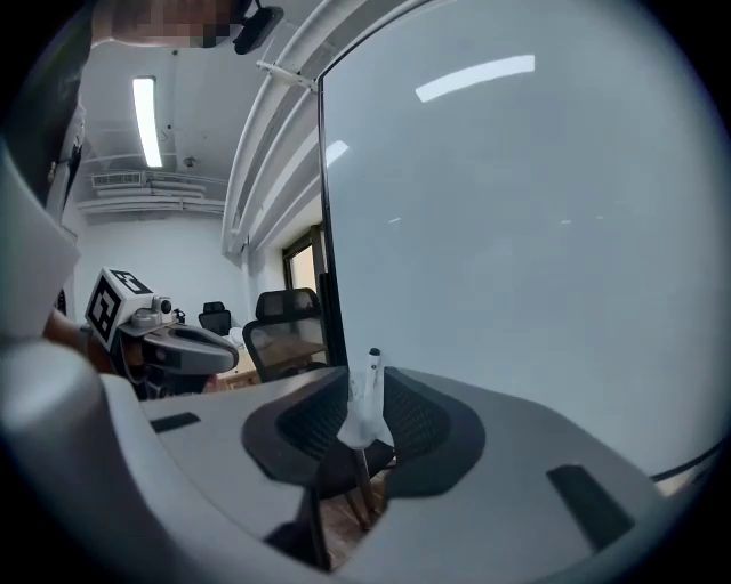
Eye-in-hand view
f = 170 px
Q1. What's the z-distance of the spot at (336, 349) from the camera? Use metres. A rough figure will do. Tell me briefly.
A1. The distance from the camera to the spot at (336, 349) is 0.30 m.

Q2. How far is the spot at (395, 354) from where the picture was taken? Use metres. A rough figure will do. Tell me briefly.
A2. The spot at (395, 354) lies at roughly 0.22 m from the camera.

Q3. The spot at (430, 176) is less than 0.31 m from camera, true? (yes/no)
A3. yes

